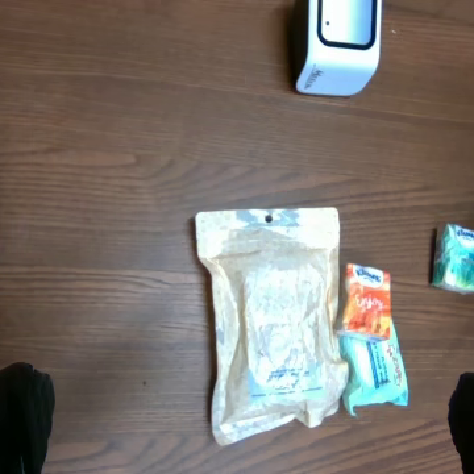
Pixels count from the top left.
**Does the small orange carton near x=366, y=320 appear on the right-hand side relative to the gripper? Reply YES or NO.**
YES

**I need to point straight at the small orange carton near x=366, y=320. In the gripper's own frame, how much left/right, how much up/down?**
Right: 12.3 centimetres, then down: 19.5 centimetres

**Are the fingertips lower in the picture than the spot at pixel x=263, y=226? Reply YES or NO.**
YES

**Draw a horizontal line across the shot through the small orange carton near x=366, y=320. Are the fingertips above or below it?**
Below

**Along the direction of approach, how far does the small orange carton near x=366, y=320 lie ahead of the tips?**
Around 28.5 centimetres

